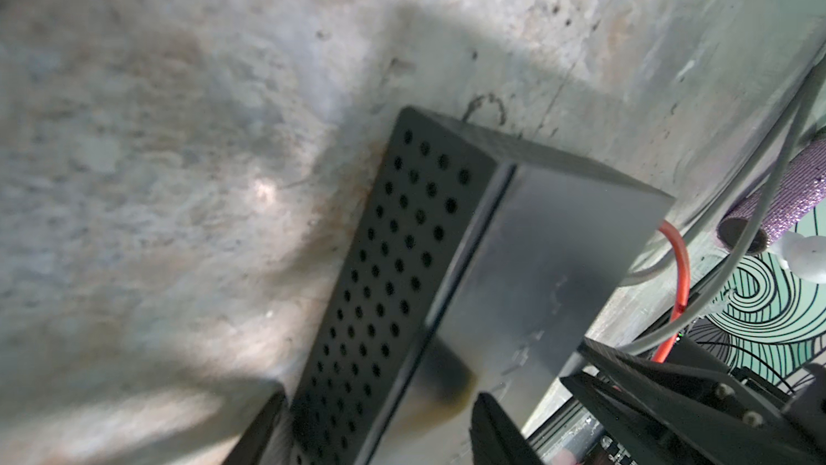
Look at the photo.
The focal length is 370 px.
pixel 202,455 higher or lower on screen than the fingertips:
lower
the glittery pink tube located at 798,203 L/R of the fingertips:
right
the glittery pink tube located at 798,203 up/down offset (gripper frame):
down: 6.8 cm
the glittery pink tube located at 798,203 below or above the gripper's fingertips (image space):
above
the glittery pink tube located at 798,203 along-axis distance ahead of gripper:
23.0 cm
